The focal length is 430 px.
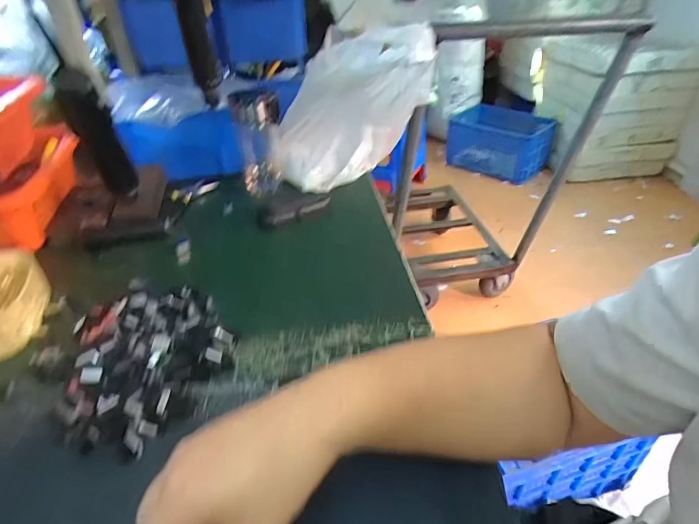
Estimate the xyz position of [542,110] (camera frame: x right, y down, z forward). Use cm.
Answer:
(105.6, -83.1, 237.2)

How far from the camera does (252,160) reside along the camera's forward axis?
745 mm

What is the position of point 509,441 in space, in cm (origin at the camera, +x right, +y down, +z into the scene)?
(11.3, 12.7, 30.6)

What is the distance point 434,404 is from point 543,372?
3.42 inches

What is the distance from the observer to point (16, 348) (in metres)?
0.442

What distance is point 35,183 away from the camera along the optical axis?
57.3cm

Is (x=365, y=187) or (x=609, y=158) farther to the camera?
(x=609, y=158)

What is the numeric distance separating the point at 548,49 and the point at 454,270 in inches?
69.70

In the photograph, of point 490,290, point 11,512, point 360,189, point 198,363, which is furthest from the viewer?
point 490,290

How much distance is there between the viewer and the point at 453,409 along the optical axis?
0.294 meters

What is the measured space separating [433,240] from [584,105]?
1161 millimetres

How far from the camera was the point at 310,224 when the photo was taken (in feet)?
2.166

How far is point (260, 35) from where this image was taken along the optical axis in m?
0.910

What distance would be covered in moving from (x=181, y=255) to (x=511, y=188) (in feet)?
6.781

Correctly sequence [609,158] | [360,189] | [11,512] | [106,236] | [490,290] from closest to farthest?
[11,512] < [106,236] < [360,189] < [490,290] < [609,158]

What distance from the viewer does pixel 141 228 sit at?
586 mm

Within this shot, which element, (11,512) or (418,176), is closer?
(11,512)

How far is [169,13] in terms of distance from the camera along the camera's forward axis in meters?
0.719

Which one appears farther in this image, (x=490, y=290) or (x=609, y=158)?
(x=609, y=158)

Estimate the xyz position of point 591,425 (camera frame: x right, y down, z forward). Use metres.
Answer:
(0.183, 0.124, 0.328)

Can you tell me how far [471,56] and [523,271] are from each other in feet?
4.204

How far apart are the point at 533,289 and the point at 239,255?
1440 mm

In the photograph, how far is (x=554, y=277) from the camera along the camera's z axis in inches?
71.41
